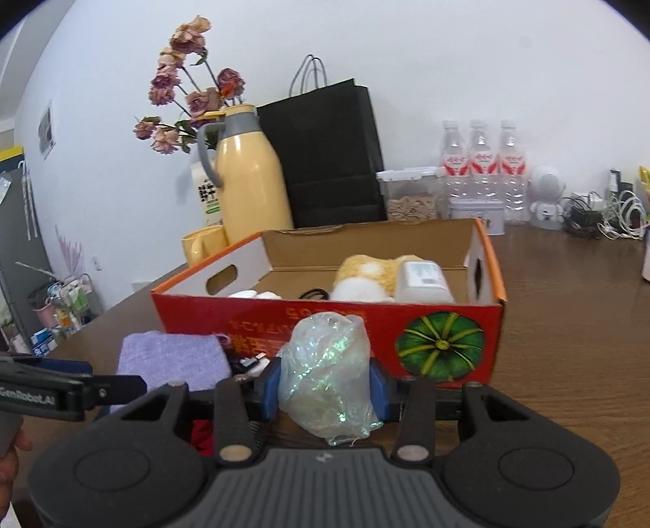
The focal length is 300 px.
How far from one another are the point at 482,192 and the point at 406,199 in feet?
0.563

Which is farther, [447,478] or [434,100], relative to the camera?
[434,100]

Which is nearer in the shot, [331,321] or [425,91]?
[331,321]

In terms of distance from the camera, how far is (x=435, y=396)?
3.18 inches

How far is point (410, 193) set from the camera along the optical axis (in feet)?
1.733

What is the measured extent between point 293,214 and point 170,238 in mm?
625

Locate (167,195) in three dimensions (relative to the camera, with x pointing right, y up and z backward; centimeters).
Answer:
(-56.6, 35.2, -93.9)

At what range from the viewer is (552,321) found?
235 mm

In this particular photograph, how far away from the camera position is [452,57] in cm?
46.1

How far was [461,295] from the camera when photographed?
317mm

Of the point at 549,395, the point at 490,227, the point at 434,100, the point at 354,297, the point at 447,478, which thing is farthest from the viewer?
the point at 434,100

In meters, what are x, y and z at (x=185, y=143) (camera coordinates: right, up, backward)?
(-0.343, 0.365, -0.614)

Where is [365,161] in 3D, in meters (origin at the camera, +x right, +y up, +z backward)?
(0.077, 0.257, -0.547)

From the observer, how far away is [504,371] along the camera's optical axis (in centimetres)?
20.0

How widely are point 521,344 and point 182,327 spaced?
1.075ft

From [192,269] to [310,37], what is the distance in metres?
0.643

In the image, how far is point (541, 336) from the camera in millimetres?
222

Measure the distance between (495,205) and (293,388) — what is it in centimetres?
52.2

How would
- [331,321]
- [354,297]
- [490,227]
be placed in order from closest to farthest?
[331,321]
[354,297]
[490,227]

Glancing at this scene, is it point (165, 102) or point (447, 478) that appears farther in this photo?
point (165, 102)

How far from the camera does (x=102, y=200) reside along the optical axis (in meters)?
1.117

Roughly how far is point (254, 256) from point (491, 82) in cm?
61.0

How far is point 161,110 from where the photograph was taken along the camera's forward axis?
31.32 inches
